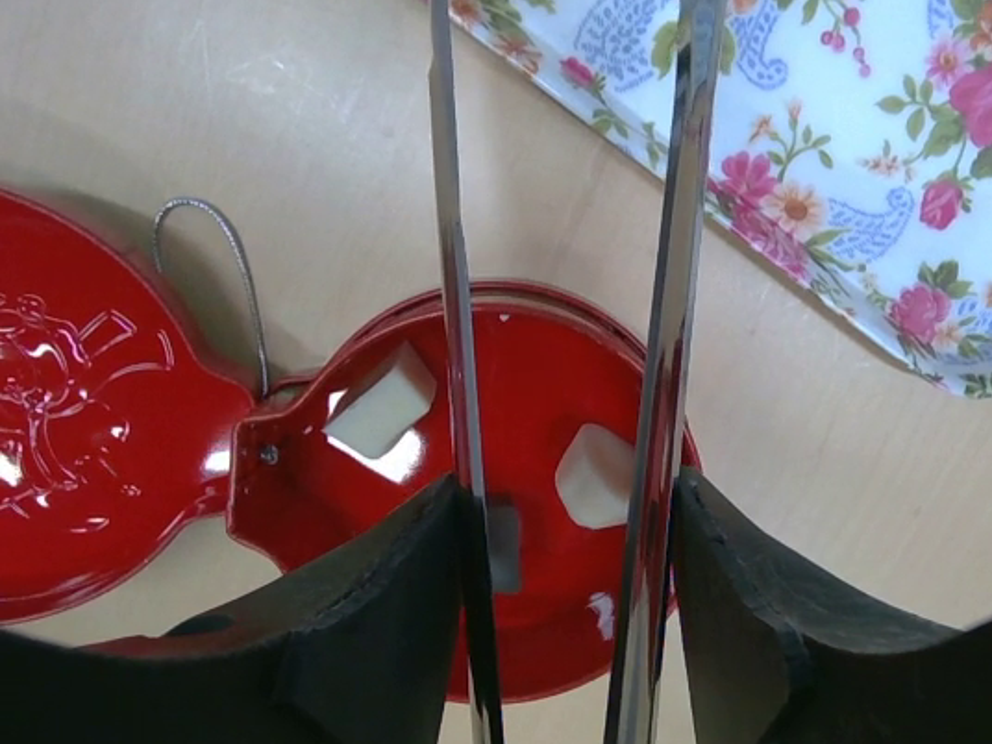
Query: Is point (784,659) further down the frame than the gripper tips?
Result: yes
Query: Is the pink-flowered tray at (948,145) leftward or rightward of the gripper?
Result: right
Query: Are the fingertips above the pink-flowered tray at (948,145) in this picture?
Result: no
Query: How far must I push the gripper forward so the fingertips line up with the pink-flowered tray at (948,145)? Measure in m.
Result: 0.098 meters
